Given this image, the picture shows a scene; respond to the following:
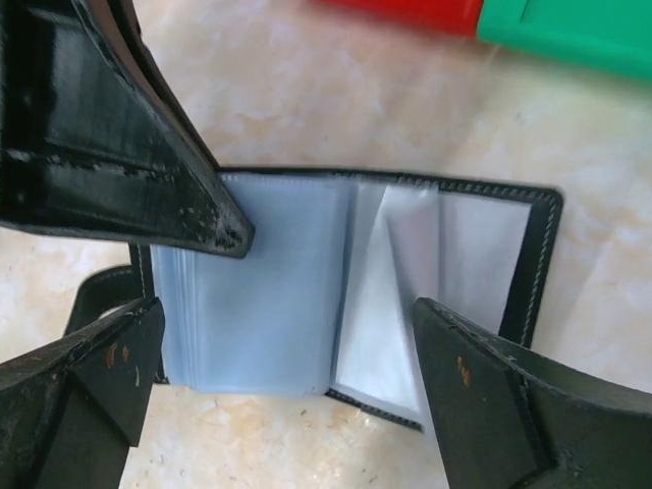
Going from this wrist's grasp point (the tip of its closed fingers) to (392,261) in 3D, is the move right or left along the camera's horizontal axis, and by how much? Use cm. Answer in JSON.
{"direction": "right", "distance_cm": 3.9}

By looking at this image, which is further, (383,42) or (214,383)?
(383,42)

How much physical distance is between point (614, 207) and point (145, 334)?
180mm

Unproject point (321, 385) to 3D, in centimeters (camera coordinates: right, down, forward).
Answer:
(-0.2, 6.0, 18.7)

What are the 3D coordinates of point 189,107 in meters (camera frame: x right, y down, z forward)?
(-0.082, -0.082, 0.259)

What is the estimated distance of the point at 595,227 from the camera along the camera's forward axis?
7.11 inches

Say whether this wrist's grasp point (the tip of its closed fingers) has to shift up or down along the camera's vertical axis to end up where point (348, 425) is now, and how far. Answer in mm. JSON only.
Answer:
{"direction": "down", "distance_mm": 58}

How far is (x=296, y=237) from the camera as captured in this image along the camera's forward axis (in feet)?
0.542

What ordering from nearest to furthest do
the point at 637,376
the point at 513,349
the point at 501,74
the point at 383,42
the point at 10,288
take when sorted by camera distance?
the point at 513,349 → the point at 637,376 → the point at 501,74 → the point at 383,42 → the point at 10,288

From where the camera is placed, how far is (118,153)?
13.2 cm

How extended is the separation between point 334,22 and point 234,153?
0.088m

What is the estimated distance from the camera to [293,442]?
0.200 m

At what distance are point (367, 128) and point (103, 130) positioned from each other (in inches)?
5.06

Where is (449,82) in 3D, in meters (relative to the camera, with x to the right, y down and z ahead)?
(0.058, -0.077, 0.212)

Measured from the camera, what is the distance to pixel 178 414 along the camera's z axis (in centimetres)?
22.1

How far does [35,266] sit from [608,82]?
33.0cm

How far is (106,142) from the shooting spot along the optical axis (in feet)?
0.427

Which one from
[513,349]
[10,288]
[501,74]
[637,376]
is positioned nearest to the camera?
[513,349]

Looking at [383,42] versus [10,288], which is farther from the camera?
[10,288]

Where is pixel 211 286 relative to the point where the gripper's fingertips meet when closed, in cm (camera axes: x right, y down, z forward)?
(-3.1, -0.5, 2.1)

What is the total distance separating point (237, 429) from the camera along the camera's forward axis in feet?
0.689

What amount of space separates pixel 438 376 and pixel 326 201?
7.2cm

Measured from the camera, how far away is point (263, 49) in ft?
0.821

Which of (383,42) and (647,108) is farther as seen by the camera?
(383,42)

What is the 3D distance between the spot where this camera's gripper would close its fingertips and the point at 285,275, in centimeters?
2.4

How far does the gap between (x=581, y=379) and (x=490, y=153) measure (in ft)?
0.439

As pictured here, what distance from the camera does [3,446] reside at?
2.52 inches
